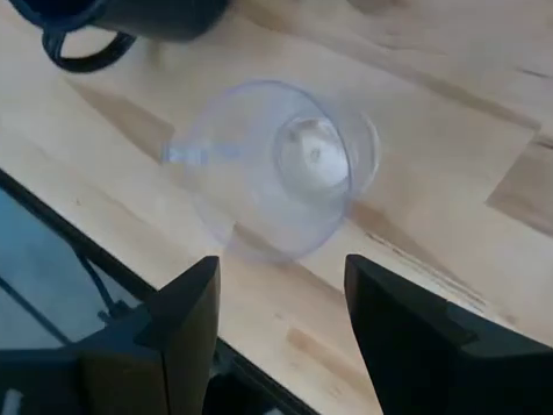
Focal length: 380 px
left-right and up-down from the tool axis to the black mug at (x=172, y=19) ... 2.1 inches to the left; 3.1 inches up
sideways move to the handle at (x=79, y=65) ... 4.6 inches to the left
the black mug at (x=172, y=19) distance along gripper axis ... 5.2 inches
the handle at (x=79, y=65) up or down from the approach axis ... up
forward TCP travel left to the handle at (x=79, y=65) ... 5.9 inches
